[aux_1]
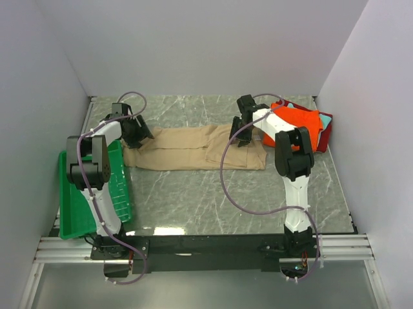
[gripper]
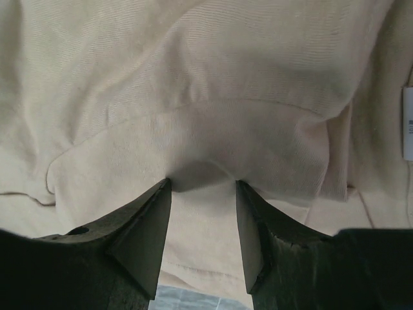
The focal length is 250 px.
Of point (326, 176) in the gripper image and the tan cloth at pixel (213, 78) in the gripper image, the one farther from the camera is point (326, 176) in the gripper image.
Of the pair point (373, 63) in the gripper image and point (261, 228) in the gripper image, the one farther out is point (373, 63) in the gripper image.
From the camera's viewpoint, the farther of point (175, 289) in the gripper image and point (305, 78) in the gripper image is point (175, 289) in the gripper image.
